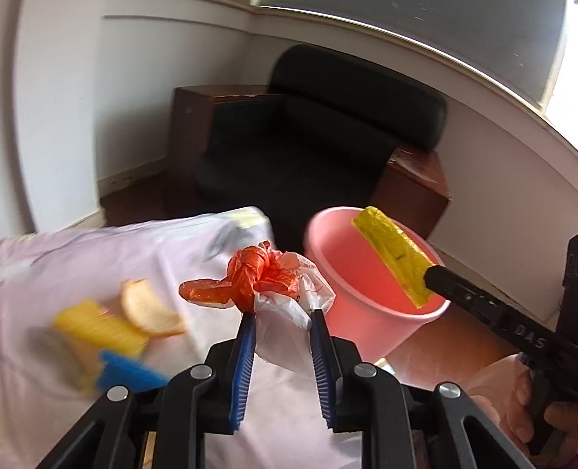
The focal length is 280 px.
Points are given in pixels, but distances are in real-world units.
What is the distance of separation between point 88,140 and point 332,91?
0.970 metres

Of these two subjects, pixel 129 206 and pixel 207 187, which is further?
pixel 129 206

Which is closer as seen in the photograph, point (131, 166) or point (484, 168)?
point (484, 168)

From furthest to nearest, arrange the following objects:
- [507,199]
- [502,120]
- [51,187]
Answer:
[507,199] > [502,120] > [51,187]

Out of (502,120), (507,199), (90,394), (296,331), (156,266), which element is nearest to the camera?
(296,331)

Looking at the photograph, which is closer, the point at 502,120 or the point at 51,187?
the point at 51,187

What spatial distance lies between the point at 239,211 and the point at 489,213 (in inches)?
51.87

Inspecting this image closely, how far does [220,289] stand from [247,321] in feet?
0.074

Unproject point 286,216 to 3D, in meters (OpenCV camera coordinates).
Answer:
(-0.006, -0.051, 0.771)

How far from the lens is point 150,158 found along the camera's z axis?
128.1 cm

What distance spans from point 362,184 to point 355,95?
1.355ft

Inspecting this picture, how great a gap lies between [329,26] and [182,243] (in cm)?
135.5

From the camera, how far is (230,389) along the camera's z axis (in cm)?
7.1

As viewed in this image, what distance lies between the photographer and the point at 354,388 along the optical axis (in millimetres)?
70

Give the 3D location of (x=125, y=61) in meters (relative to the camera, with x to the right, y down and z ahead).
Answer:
(-0.666, -0.731, 0.847)

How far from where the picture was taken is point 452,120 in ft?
3.473

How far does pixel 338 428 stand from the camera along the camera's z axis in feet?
0.204

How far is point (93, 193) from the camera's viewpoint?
830mm

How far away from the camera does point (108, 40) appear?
2.342 ft

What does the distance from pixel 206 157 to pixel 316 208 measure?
15.77 inches

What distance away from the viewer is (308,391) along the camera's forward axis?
224mm

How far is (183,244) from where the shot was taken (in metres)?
0.323

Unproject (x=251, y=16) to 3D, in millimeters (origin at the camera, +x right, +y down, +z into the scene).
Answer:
(-203, -1240, 1212)
